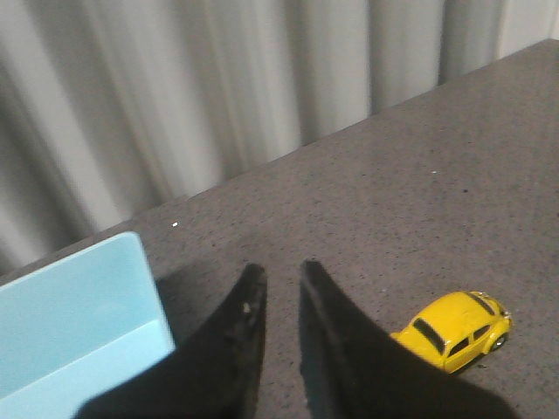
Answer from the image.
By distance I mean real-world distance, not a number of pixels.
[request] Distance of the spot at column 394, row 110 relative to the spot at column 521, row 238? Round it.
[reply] About 30 centimetres
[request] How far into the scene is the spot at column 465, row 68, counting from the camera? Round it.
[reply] About 69 centimetres
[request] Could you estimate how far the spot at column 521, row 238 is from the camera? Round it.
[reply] About 42 centimetres
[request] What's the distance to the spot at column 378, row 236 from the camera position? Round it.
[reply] About 45 centimetres
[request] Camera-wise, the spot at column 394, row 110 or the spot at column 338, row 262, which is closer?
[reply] The spot at column 338, row 262
